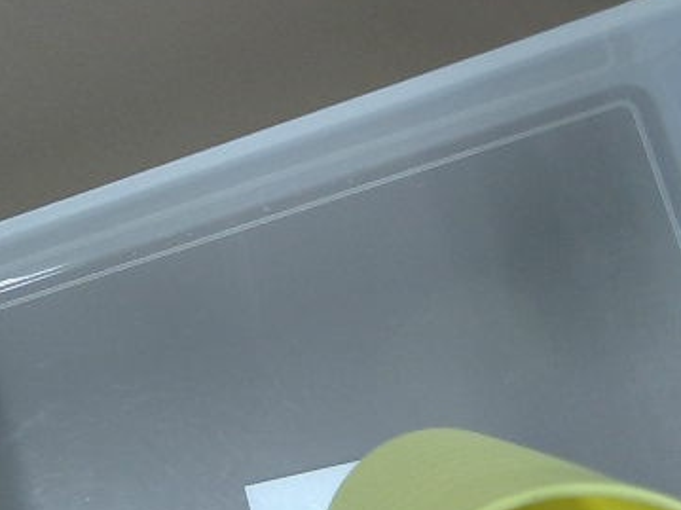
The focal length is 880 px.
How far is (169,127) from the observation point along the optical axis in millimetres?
314

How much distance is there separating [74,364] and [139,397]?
0.027 metres

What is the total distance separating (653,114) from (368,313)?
114mm

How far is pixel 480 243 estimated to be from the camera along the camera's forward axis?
0.303 metres

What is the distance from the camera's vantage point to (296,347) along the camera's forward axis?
310 millimetres

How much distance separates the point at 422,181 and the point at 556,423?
92 millimetres

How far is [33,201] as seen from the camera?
1.051 ft

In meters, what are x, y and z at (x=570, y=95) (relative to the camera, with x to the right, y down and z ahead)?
(0.076, -0.053, 0.297)

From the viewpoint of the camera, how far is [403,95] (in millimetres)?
204

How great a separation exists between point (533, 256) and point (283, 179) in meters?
0.089

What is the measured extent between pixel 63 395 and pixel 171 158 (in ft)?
0.312

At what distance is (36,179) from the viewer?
320 millimetres

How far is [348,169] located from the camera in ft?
1.003

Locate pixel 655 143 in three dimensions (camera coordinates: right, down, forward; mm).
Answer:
(102, -37, 295)

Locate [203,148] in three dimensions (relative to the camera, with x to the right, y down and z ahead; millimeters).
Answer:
(-49, -38, 313)

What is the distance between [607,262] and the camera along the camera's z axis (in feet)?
0.980

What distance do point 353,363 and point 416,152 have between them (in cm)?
7.6

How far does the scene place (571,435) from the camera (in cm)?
30.2
